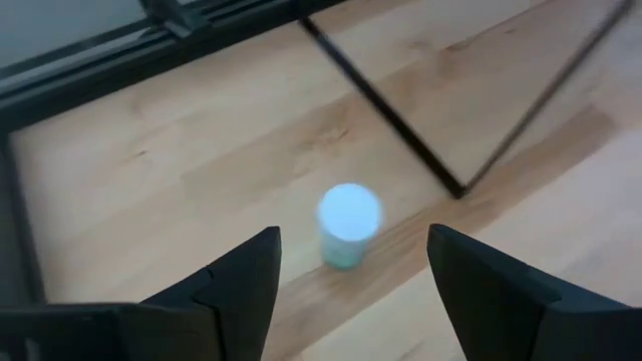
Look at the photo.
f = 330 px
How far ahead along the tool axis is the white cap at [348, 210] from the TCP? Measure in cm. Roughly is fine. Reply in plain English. To be level with the white cap at [348, 210], the gripper must still advance 3 cm.
